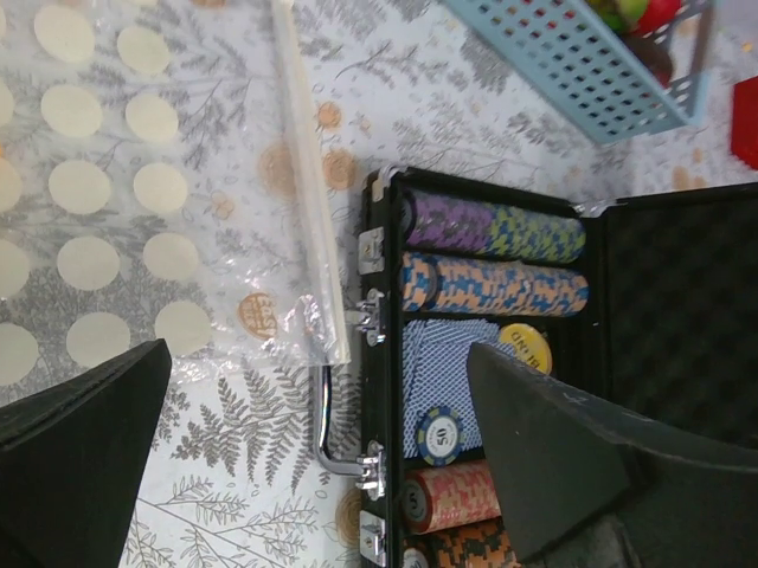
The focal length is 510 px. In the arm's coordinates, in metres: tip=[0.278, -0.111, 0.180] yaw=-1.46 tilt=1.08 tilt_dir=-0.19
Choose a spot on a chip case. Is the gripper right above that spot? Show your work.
Chip case: at (719, 308)
Spot straight below the gripper: (191, 353)
Gap right in the picture ~ 0.380 m
Gap up in the picture ~ 0.035 m
Picture right, in the arm's axes = (cos(yaw), sin(yaw)) = (cos(-1.46), sin(-1.46)) = (0.111, -0.994)
Picture up, in the arm's axes = (-sin(yaw), cos(yaw)) = (0.994, 0.111)
Move = gap right * picture right + gap up * picture up = 0.380 * (0.111, -0.994) + 0.035 * (0.994, 0.111) = (0.077, -0.374) m
Goal = tip + move = (0.278, -0.111) + (0.077, -0.374) = (0.355, -0.485) m
Distance to move = sqrt(0.077**2 + (-0.374)**2) = 0.382 m
Lined up (within 0.02 m)? 0.382 >= 0.02, so no
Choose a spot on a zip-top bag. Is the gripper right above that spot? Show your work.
Zip-top bag: at (56, 213)
Spot straight below the gripper: (191, 353)
Gap right in the picture ~ -0.068 m
Gap up in the picture ~ 0.074 m
Picture right, in the arm's axes = (cos(yaw), sin(yaw)) = (cos(-1.46), sin(-1.46)) = (0.111, -0.994)
Picture up, in the arm's axes = (-sin(yaw), cos(yaw)) = (0.994, 0.111)
Move = gap right * picture right + gap up * picture up = -0.068 * (0.111, -0.994) + 0.074 * (0.994, 0.111) = (0.066, 0.076) m
Goal = tip + move = (0.278, -0.111) + (0.066, 0.076) = (0.344, -0.035) m
Distance to move = sqrt(0.066**2 + 0.076**2) = 0.101 m
Lined up (within 0.02 m)? 0.101 >= 0.02, so no
